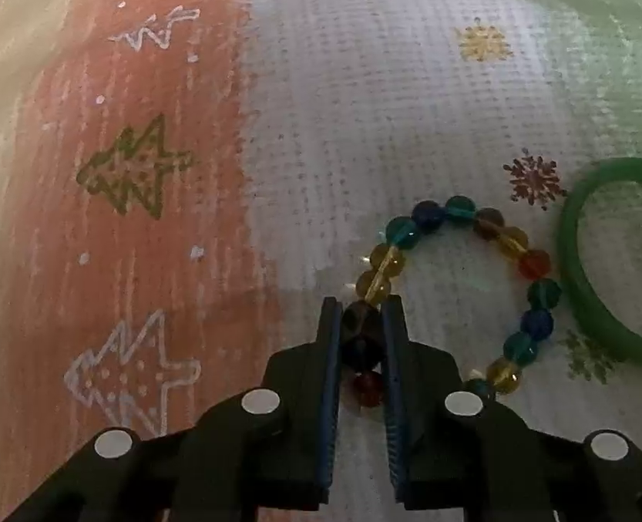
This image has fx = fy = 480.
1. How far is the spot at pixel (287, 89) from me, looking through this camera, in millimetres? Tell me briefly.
Somewhere near 155 millimeters.
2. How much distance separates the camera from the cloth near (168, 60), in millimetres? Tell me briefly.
Maybe 165 millimeters.
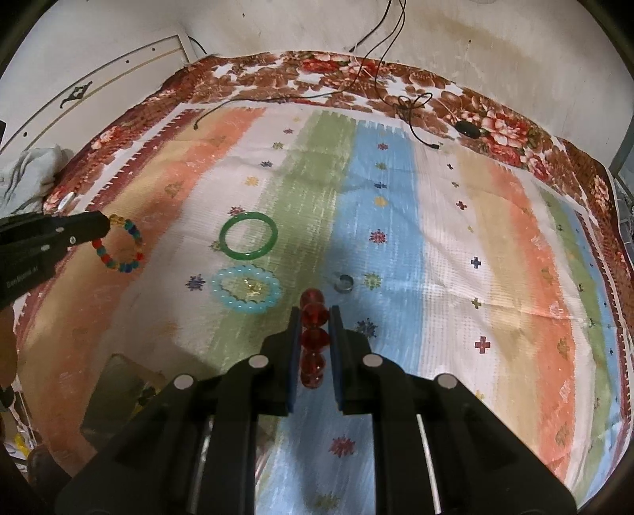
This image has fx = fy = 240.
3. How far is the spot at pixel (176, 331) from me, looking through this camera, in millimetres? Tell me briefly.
Somewhere near 213 millimeters.
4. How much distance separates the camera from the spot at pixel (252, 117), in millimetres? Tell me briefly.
Maybe 475 millimeters.
